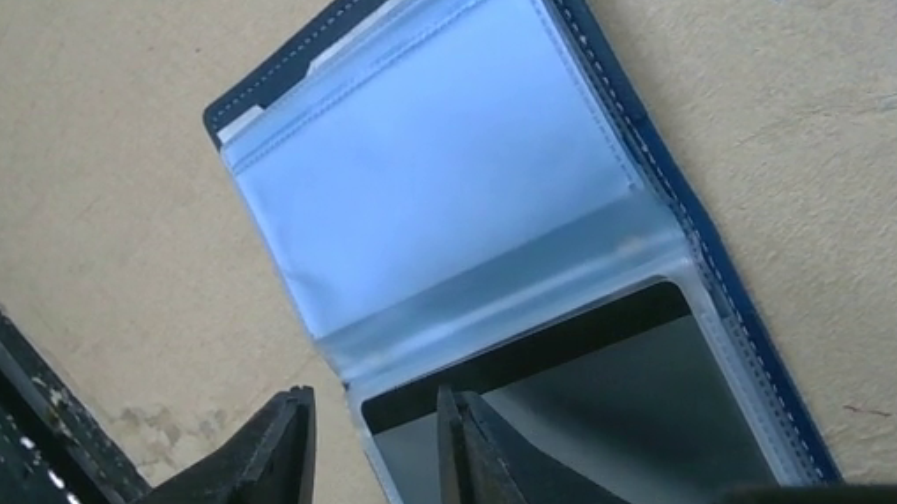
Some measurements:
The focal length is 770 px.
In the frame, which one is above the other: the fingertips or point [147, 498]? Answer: the fingertips
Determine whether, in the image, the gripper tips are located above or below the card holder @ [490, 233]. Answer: below
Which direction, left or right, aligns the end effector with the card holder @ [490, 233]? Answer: right
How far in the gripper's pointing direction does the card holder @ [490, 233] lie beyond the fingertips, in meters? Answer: 0.031
